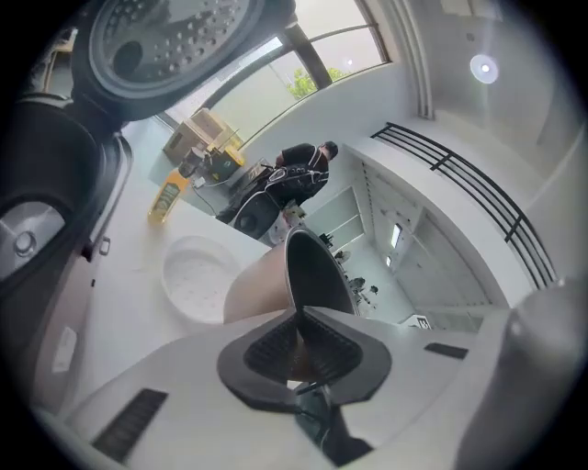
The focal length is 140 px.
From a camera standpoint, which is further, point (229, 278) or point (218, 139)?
point (218, 139)

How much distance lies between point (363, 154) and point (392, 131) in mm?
1132

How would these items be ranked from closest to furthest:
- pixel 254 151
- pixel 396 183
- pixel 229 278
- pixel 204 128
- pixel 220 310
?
pixel 220 310, pixel 229 278, pixel 204 128, pixel 396 183, pixel 254 151

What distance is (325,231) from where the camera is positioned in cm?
480.5

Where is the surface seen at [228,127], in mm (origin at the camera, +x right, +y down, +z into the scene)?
(-1202, -1950, 1900)

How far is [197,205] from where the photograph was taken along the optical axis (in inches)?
55.96

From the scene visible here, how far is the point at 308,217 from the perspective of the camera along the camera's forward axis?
12.943 feet

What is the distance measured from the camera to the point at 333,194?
3.539 meters

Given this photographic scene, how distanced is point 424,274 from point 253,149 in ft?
15.743

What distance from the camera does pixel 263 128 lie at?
2083 millimetres

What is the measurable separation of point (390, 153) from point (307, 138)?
4.951 ft

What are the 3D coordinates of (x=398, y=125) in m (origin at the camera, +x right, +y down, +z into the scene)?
(2.171, -2.429, 2.081)

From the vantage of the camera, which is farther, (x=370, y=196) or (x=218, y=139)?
(x=370, y=196)

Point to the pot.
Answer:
(316, 271)

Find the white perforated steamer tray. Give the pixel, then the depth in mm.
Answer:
(197,281), 280 mm

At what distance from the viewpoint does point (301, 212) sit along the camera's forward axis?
11.862ft

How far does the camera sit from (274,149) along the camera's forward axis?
2.261 meters

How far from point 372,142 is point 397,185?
947mm

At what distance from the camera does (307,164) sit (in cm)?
105.1
